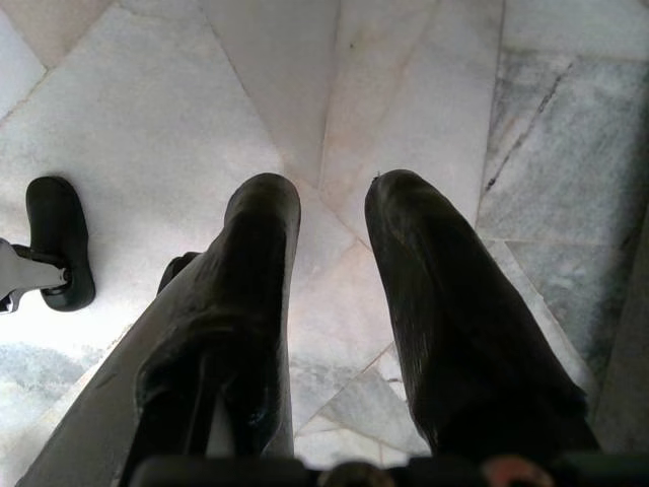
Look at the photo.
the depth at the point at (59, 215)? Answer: Looks like 565 millimeters.
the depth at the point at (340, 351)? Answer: Looks like 671 millimeters.
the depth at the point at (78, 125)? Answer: Looks like 580 millimeters.
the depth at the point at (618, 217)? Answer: Looks like 671 millimeters.
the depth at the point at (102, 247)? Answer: Looks like 606 millimeters.
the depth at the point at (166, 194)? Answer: Looks like 598 millimeters.
